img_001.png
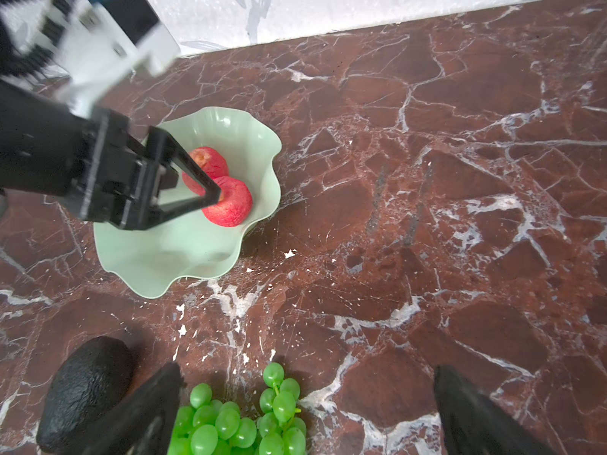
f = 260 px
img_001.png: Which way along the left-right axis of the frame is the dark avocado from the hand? left
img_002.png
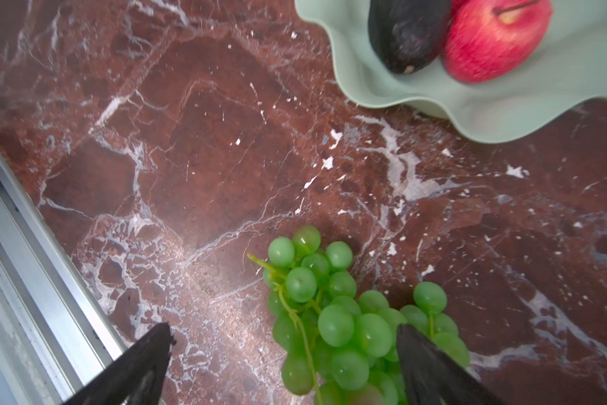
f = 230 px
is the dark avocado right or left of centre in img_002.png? right
